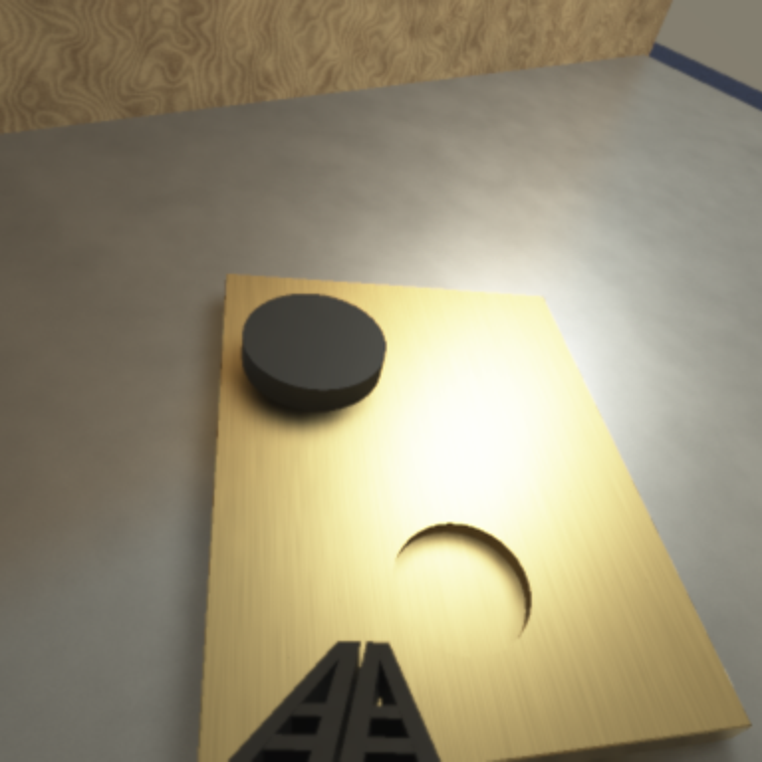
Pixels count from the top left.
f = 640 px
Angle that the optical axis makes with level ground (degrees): 44°
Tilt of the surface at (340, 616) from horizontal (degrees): 0°
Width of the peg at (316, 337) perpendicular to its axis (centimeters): 5.5 centimeters
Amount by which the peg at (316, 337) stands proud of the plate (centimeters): 1.2 centimeters
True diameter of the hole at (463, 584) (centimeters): 4.4 centimeters
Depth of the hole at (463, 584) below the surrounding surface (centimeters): 0.6 centimeters
